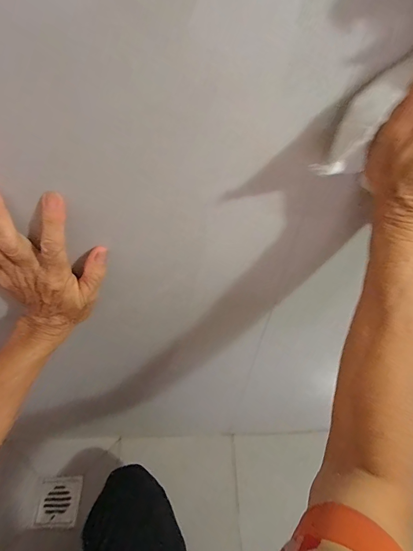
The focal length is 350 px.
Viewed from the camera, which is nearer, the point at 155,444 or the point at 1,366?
the point at 1,366

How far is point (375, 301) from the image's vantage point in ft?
0.830

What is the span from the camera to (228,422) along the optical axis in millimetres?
845

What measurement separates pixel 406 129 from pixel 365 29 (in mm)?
58

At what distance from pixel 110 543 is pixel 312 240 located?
60.6 cm

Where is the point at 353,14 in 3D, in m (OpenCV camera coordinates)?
(0.077, -0.136, 0.181)

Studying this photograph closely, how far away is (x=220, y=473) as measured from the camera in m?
0.807

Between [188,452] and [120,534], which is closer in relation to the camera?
[120,534]

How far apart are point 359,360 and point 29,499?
2.631 ft

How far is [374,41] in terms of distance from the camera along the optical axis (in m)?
0.188

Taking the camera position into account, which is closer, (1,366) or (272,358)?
(1,366)

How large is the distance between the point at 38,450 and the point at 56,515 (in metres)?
0.138

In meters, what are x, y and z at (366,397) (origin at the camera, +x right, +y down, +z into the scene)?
(0.117, 0.089, 0.254)

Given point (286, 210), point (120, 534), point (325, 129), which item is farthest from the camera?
point (120, 534)

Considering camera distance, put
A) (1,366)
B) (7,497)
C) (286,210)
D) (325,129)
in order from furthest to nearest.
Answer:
(7,497) → (1,366) → (286,210) → (325,129)

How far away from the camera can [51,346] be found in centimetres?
34.3

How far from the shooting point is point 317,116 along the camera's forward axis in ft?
0.732

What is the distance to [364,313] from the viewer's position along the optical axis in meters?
0.263

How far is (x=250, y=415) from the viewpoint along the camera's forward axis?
834 millimetres

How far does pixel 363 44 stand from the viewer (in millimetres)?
190

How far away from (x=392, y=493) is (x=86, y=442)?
74.0 centimetres

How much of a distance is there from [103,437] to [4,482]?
0.212m

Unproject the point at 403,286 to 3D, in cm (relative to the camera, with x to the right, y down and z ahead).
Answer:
(13.5, 0.8, 23.8)
